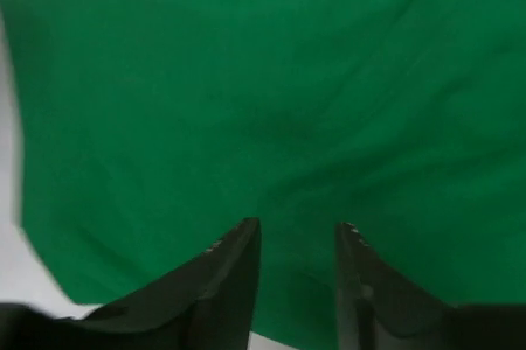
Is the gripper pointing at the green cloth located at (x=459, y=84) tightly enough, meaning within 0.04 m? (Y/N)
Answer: N.
